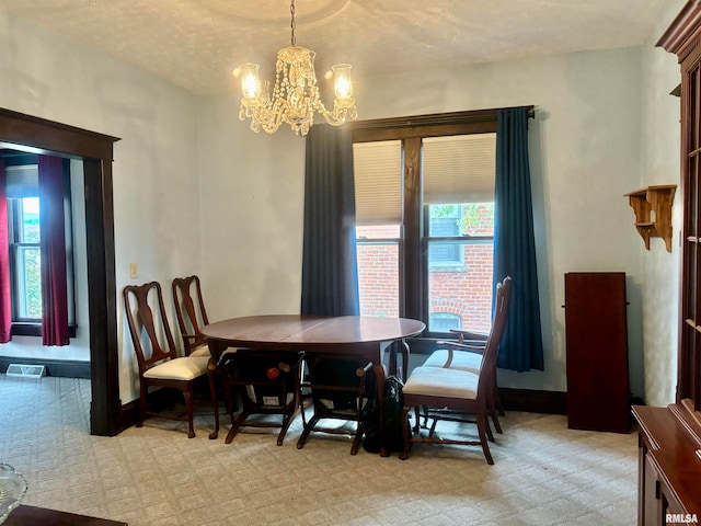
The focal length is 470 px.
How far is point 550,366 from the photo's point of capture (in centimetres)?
376

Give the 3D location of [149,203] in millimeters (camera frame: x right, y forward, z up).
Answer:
(-1683, 3918, 500)

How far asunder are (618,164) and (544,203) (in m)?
0.58

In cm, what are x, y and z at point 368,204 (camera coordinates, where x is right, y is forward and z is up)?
(16, 415, 52)

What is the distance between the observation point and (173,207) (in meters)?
4.21

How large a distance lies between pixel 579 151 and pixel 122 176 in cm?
355

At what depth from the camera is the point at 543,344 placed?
3746mm

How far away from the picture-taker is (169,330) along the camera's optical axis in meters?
4.04

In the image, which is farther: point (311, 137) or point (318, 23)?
point (311, 137)

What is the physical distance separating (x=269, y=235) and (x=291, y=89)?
1.94 metres

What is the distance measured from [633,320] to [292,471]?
8.87ft

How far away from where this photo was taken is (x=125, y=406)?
3588mm

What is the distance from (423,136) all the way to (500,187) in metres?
0.78

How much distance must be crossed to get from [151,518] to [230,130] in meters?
3.31

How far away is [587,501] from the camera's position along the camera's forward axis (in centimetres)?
247

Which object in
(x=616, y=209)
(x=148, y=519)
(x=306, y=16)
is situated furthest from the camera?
(x=616, y=209)

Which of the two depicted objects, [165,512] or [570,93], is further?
[570,93]

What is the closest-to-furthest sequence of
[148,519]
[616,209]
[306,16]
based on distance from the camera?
[148,519] → [306,16] → [616,209]

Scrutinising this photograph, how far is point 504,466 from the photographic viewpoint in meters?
2.87

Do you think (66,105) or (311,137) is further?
(311,137)

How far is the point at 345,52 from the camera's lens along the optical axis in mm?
3500

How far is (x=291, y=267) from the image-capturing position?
4.38 metres

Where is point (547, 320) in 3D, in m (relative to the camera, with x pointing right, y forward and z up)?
(1.57, 3.74, -0.46)
